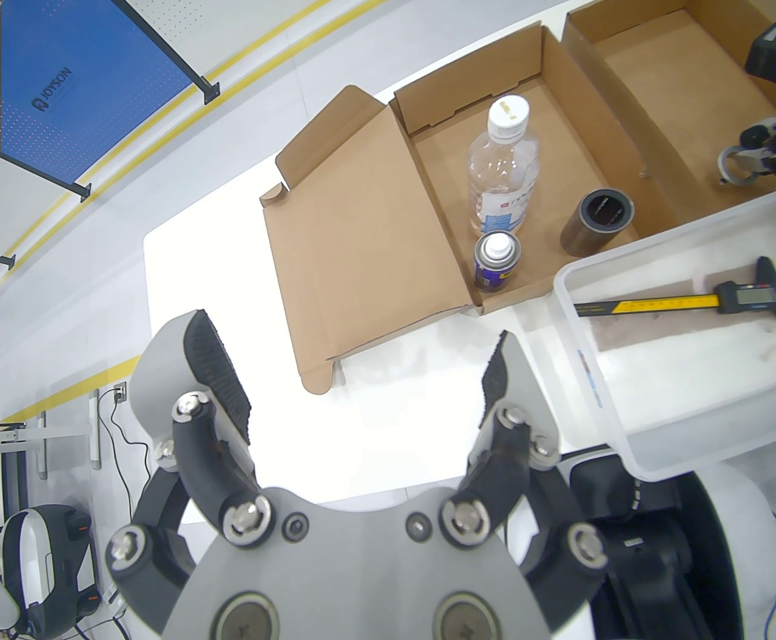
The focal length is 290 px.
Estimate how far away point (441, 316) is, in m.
0.333
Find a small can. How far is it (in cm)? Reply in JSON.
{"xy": [497, 252], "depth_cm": 27.9}
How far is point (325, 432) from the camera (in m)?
0.426
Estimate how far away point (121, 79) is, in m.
1.689
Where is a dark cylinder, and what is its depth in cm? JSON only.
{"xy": [604, 212], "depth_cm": 29.6}
